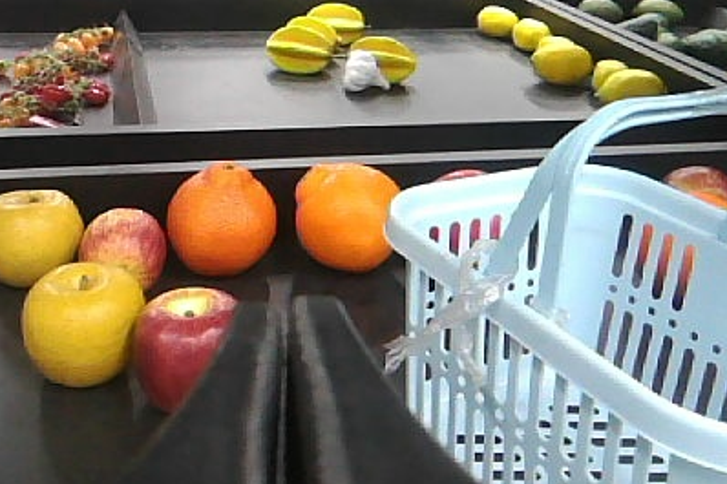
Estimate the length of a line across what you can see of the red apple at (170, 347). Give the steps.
Actual size: about 7.7 cm
Opposite edges: (147, 394), (201, 286)
Size in pixels = sqrt((201 - 147)^2 + (394 - 286)^2) = 121 px
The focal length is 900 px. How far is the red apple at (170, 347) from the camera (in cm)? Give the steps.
Distance = focal length * actual size / size in pixels = 900 * 7.7 / 121 = 57.3 cm
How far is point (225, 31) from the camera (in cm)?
159.6
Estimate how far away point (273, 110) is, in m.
1.20
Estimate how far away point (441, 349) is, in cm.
48.2
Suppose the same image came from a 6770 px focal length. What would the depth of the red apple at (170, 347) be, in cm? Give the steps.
Distance = focal length * actual size / size in pixels = 6770 * 7.7 / 121 = 430.8 cm
